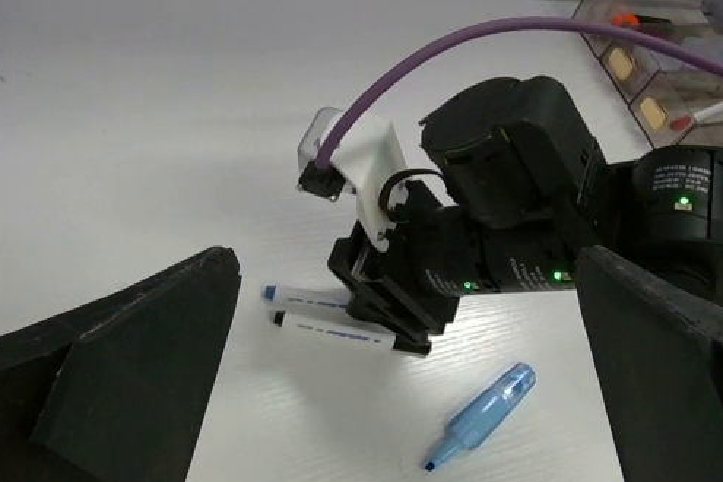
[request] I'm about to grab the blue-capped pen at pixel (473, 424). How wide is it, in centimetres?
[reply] 2.5 cm
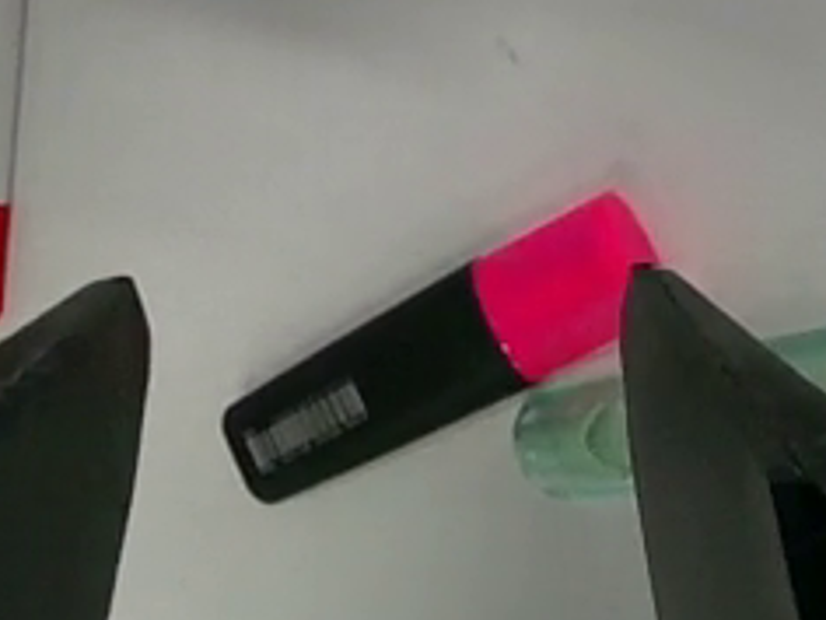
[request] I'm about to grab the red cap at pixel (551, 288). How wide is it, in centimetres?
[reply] 3.3 cm
